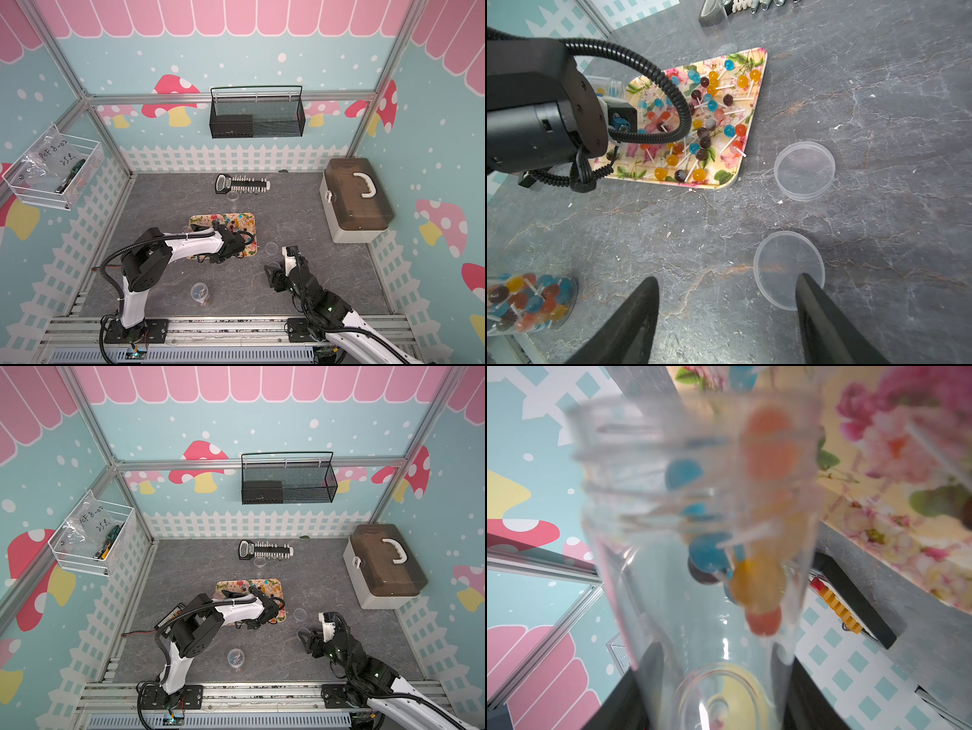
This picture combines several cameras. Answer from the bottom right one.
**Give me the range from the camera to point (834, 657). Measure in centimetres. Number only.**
47.9

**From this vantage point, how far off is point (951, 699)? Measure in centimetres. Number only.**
29.1

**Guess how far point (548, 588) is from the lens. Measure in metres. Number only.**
0.533

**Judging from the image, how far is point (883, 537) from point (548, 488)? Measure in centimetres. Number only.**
55.0

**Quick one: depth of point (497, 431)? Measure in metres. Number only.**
0.297

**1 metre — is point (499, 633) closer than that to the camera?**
yep

